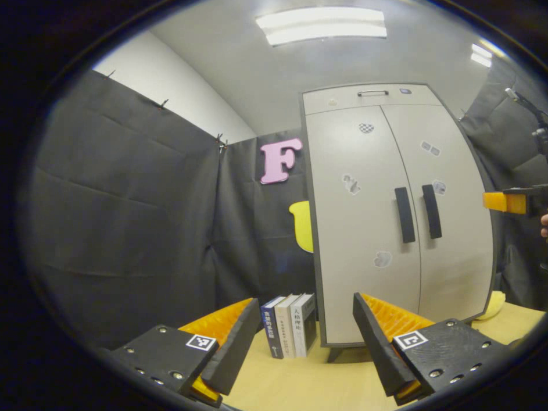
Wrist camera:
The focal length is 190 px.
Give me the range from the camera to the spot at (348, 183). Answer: 46.8 cm
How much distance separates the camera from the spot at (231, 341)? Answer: 7.7 cm
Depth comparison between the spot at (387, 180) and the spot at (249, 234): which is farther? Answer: The spot at (249, 234)
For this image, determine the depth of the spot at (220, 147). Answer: 136.0 cm
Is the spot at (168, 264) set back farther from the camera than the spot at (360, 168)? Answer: Yes
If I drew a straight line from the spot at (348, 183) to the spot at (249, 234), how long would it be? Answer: 81.2 cm
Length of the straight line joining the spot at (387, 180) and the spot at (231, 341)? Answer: 50.5 cm
